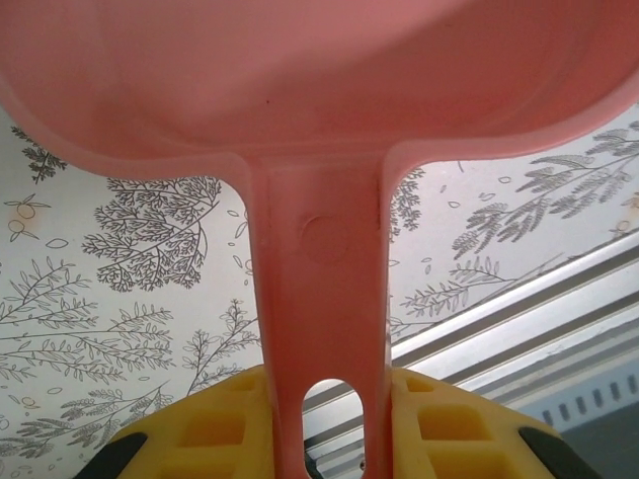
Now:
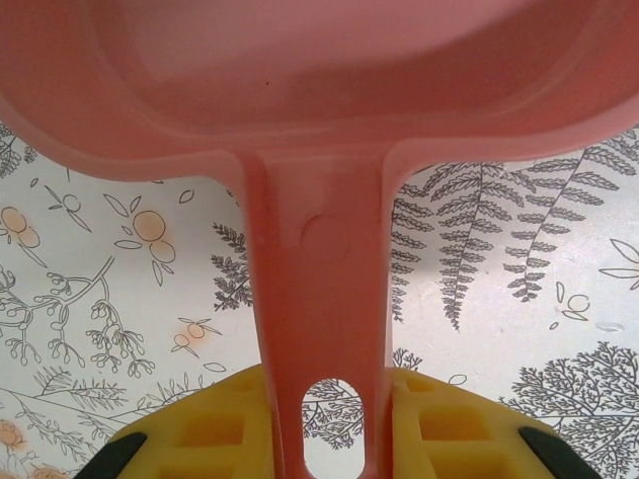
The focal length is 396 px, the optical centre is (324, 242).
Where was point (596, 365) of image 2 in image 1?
hidden
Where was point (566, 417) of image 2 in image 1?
hidden
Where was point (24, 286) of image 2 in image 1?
out of view
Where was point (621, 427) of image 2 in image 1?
hidden
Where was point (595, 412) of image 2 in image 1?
hidden
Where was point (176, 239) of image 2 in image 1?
out of view
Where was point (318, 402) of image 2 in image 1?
[157, 246]
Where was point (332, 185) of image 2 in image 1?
moved
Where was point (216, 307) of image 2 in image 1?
[35, 180]
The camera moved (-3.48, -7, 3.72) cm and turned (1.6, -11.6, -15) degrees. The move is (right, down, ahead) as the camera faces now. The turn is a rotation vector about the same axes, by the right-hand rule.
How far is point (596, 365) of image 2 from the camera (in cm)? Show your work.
In image 1: hidden, so can't triangulate
Depth by eye ≈ 12.1 cm
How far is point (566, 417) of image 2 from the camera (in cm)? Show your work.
In image 1: hidden, so can't triangulate
Depth by eye ≈ 13.1 cm
